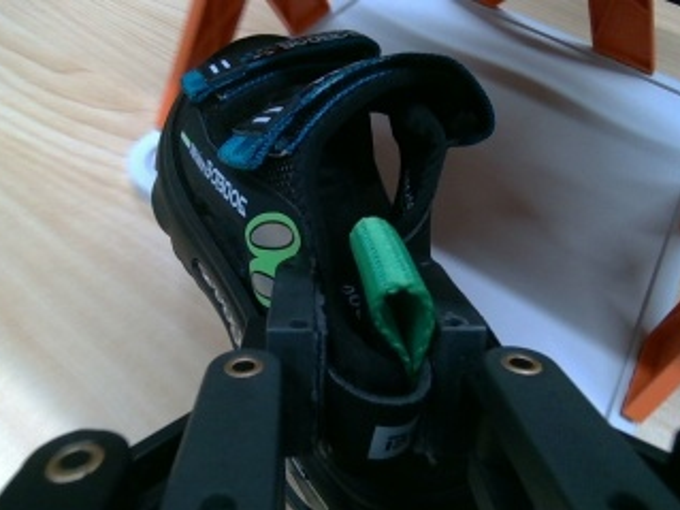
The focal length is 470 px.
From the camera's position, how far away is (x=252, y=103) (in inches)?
5.31

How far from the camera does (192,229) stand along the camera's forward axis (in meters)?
0.127

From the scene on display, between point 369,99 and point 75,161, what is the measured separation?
177 millimetres

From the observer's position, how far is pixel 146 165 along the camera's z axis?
21.7 cm

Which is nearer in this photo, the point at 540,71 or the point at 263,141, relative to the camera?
the point at 263,141

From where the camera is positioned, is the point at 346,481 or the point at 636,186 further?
the point at 636,186

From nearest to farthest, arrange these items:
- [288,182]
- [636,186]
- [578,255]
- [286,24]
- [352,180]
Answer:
[288,182]
[352,180]
[578,255]
[636,186]
[286,24]

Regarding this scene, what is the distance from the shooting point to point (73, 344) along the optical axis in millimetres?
177

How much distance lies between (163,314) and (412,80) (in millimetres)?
132

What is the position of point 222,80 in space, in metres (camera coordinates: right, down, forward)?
(-0.033, -0.050, 0.130)

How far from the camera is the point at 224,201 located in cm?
11.4

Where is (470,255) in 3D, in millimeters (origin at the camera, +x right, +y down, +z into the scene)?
(57, 0, 208)

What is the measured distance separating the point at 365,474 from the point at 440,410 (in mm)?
19

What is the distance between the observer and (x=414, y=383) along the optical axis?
0.258ft

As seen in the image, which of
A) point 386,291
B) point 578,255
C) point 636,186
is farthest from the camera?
point 636,186

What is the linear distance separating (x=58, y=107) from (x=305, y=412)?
248mm

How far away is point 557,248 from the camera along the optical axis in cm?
21.5

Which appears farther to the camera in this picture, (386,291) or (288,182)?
(288,182)

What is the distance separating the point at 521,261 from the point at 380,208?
0.109 meters

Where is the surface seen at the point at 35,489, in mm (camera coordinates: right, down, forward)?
(-34, 26, 50)

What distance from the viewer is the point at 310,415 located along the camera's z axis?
7.6 centimetres

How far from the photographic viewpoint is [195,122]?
0.418 feet

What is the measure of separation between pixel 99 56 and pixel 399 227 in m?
0.250
